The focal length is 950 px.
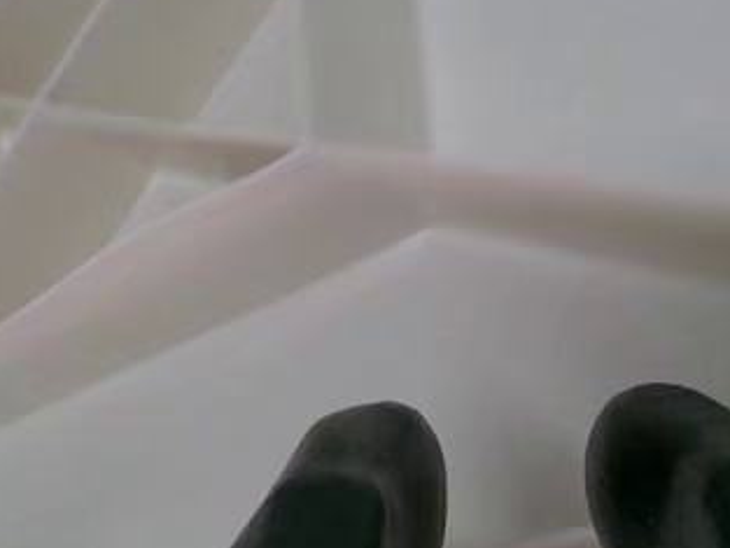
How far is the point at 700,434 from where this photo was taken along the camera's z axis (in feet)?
0.255

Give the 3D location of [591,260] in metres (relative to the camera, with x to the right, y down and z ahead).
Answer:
(0.033, -0.002, 0.139)

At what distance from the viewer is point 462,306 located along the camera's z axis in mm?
150

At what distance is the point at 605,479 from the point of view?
0.092 m

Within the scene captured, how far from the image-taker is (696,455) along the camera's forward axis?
0.244ft

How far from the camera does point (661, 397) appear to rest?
0.091 m

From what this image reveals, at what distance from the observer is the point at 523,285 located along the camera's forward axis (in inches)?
5.71

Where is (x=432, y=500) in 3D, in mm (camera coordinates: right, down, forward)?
(7, 23, 93)

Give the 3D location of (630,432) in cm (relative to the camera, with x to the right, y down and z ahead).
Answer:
(2.5, 1.5, 8.7)

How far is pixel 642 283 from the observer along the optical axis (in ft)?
0.433

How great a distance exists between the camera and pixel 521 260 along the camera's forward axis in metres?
0.147

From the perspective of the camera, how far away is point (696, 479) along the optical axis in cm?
7.3
